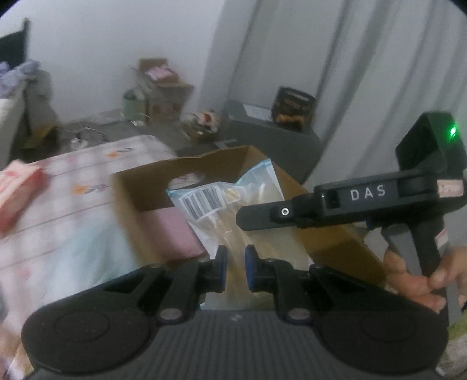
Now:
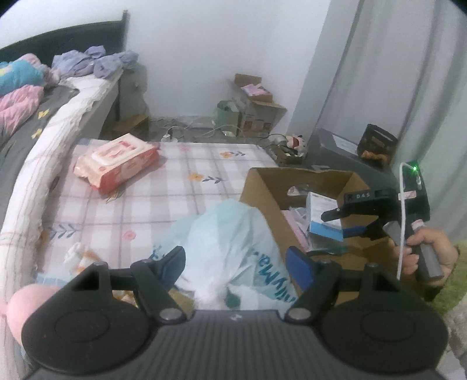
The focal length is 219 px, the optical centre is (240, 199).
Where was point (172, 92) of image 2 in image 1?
[77, 93]
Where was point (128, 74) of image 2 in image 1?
[32, 84]
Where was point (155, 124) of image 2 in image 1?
[65, 130]
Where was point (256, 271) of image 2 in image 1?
hidden
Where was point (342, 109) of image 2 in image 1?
[253, 76]
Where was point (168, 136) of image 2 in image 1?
[76, 140]
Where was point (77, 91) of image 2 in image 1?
out of view
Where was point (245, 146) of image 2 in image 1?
[135, 139]
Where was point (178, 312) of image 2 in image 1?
on the gripper
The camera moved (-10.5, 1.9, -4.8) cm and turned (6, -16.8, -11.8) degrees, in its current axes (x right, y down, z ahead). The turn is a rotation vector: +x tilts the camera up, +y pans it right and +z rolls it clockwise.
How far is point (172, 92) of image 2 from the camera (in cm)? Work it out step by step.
Same point in image 1: (77, 93)
Lens distortion: too large to triangulate
Estimated depth ≈ 165.0 cm
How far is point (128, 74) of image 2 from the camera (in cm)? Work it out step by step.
Same point in image 1: (32, 84)
Lens distortion: too large to triangulate
Estimated depth ≈ 139.7 cm
